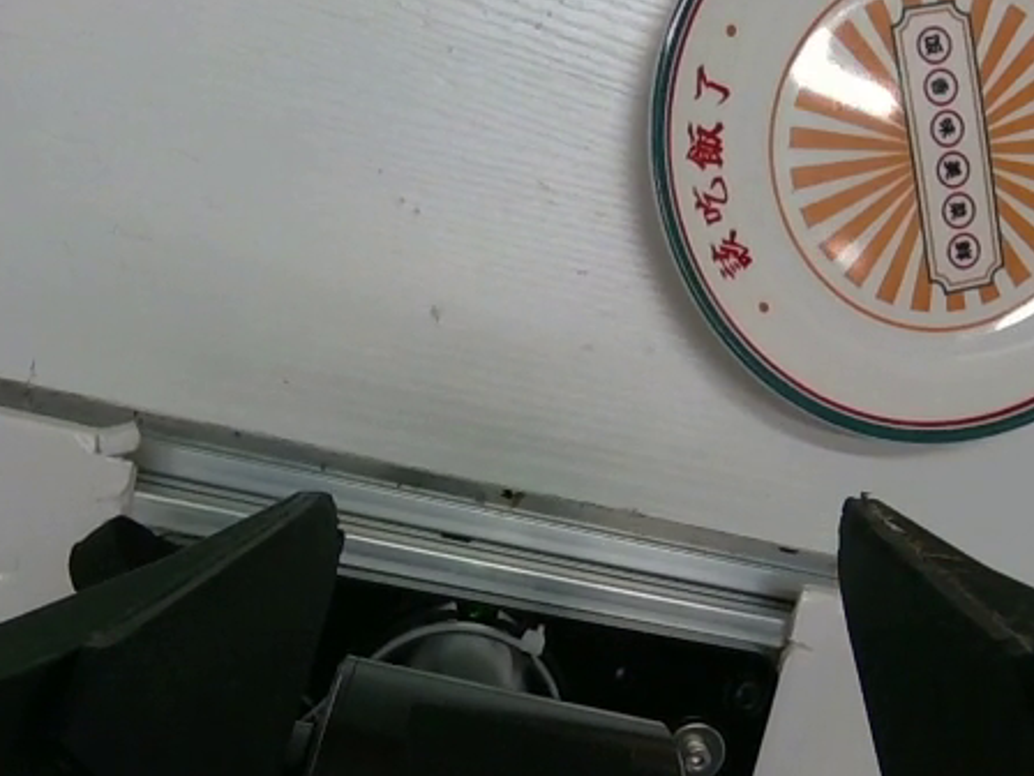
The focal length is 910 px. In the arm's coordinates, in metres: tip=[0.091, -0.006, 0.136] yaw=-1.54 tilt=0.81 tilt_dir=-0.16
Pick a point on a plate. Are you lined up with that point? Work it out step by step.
Plate: at (933, 88)
Where the gripper would land if lowered vertically: (521, 431)
Error right in the picture ≈ 0.124 m
Error up in the picture ≈ 0.103 m
Picture right, in the arm's axes = (cos(yaw), sin(yaw)) = (cos(-1.54), sin(-1.54)) = (0.031, -1.000)
Picture up, in the arm's axes = (-sin(yaw), cos(yaw)) = (1.000, 0.031)
Move = error right · picture right + error up · picture up = 0.124 · (0.031, -1.000) + 0.103 · (1.000, 0.031) = (0.107, -0.121) m
Goal = tip + move = (0.091, -0.006) + (0.107, -0.121) = (0.198, -0.127) m
Length of the move = √(0.107² + (-0.121)²) = 0.162 m
Lined up (within 0.02 m)? 0.162 ≥ 0.02, so no
